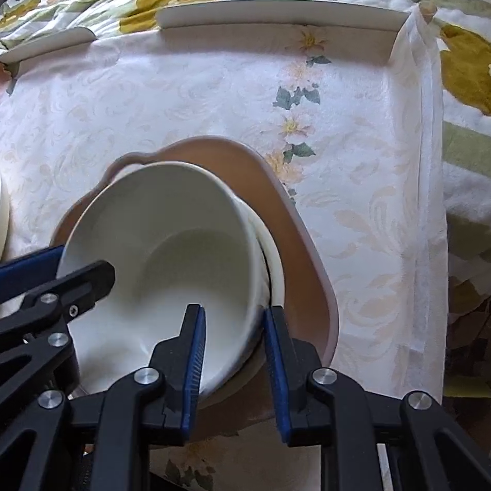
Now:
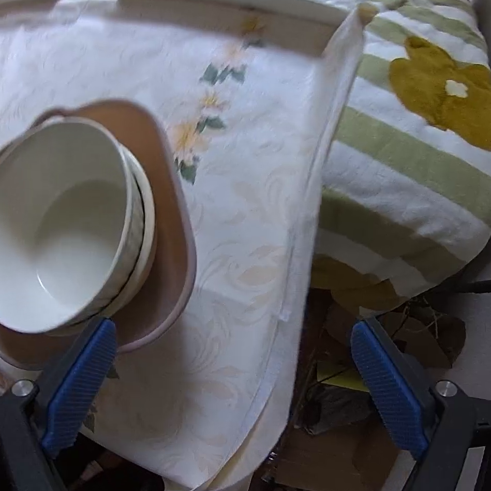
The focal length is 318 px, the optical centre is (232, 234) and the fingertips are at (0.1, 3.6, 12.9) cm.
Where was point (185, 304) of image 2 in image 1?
[335, 346]
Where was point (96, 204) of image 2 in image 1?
[201, 258]
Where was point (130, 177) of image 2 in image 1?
[245, 216]
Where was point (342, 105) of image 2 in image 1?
[438, 114]
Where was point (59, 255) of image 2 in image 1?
[165, 314]
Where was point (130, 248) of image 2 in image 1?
[265, 291]
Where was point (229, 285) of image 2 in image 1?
[350, 322]
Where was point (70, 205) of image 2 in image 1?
[169, 260]
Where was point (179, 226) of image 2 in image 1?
[308, 264]
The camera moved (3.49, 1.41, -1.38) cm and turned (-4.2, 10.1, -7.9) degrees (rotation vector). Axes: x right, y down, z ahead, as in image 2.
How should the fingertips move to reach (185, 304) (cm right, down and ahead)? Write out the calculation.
In image 1: (335, 346)
Lens distortion: too large to triangulate
Depth by eye ≈ 14.5 cm
Right of the camera = (x - centre x) × depth / focal length = (185 - 232) × 14.5 / 318 = -2.1 cm
Down from the camera = (y - centre y) × depth / focal length = (304 - 234) × 14.5 / 318 = 3.2 cm
Offset = (right, down, depth) - fingertips = (-2.1, 3.2, 14.5) - (0.1, 3.6, 12.9) = (-2.2, -0.4, 1.6) cm
Is that point where the fingertips would close? no
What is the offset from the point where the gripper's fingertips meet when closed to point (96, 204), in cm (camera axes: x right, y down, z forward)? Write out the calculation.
In image 1: (201, 258)
Lens distortion: too large to triangulate
Depth by eye ≈ 17.1 cm
Right of the camera ≈ -7.9 cm
Down from the camera ≈ -1.8 cm
Offset = (right, down, depth) - fingertips = (-7.9, -1.8, 17.1) - (0.1, 3.6, 12.9) = (-8.0, -5.4, 4.2) cm
Is that point where the fingertips would close? no
